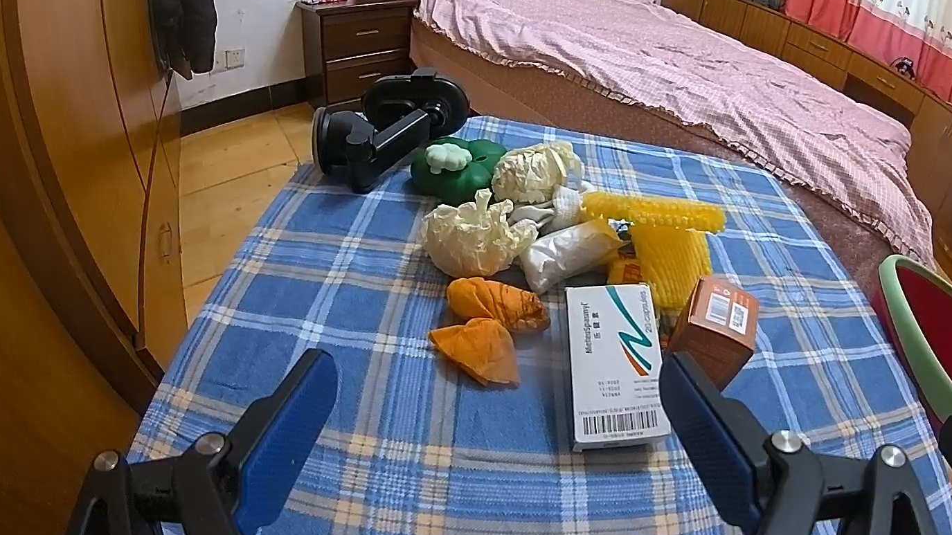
Someone sees this photo directly on a screen. Which half, left or right, should they look at to find the brown carton seen at <714, 329>?
Options: right | left
right
If someone accidentally deleted half the image and the brown carton seen at <714, 329> vanished, which half went, right or left?
Options: right | left
right
